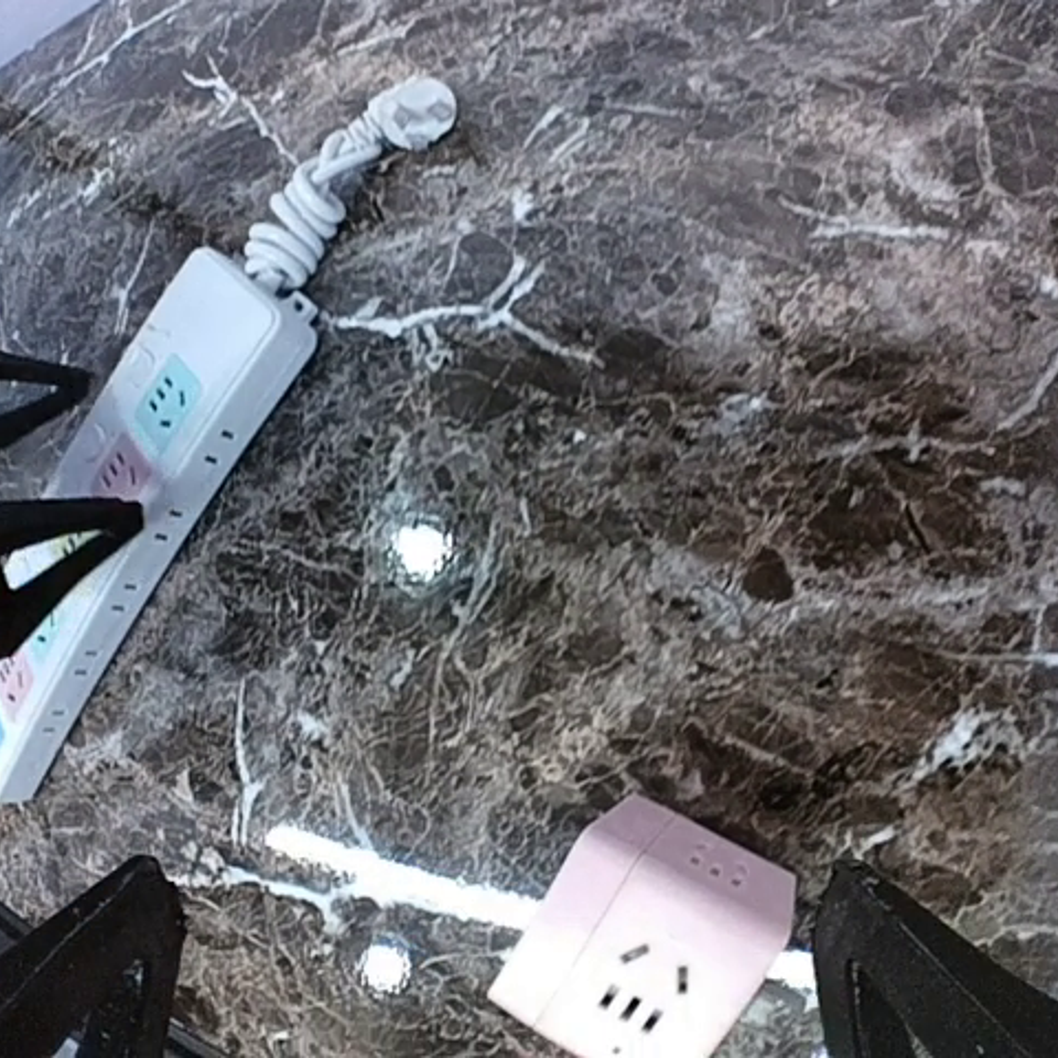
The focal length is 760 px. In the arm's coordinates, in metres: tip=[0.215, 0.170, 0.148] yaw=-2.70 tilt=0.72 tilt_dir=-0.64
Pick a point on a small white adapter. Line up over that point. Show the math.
Small white adapter: at (657, 935)
Where the gripper would land: (675, 771)
Error right in the image ≈ 0.006 m (measured parallel to the ground, though from here the point appears left of the landing spot)
Error up in the image ≈ -0.032 m
Image right, in the arm's axes = (cos(yaw), sin(yaw)) = (cos(-2.70), sin(-2.70)) = (-0.904, -0.427)
Image up, in the arm's axes = (-sin(yaw), cos(yaw)) = (0.427, -0.904)
Move = error right · image right + error up · image up = 0.006 · (-0.904, -0.427) + (-0.032) · (0.427, -0.904) = (-0.019, 0.026) m
Goal = tip + move = (0.215, 0.170) + (-0.019, 0.026) = (0.196, 0.196) m
Length of the move = √((-0.019)² + 0.026²) = 0.032 m
Lined up before moving (within 0.02 m)? 0.032 ≥ 0.02, so no
